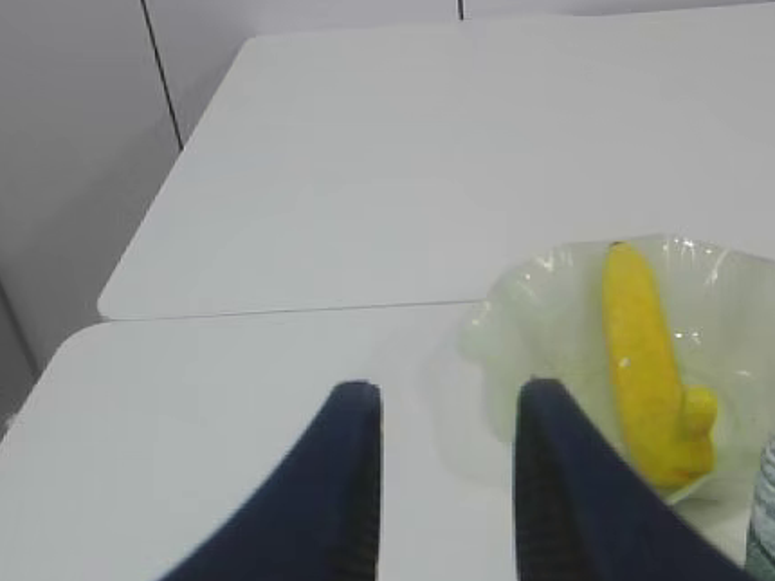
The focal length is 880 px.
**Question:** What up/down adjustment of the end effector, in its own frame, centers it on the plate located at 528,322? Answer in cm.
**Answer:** 19.0 cm down.

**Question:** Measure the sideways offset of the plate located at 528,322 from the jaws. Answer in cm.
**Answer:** 5.6 cm to the right.

